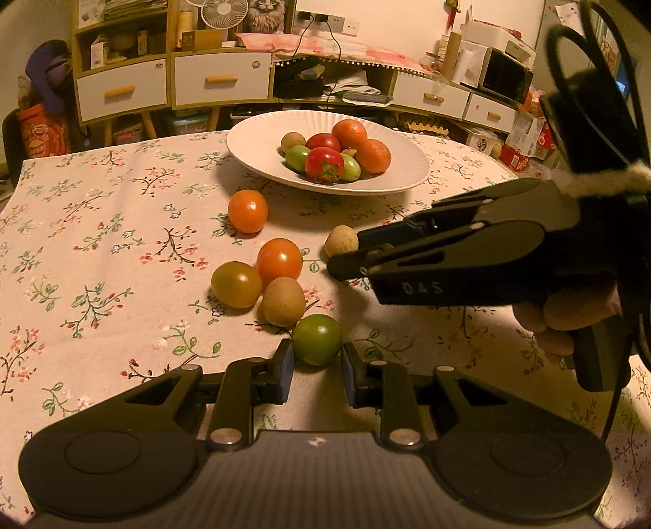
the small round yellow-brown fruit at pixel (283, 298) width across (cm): 2.5
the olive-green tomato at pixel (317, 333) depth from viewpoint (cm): 14.8
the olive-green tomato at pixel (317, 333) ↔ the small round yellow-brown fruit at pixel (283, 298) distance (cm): 3.0
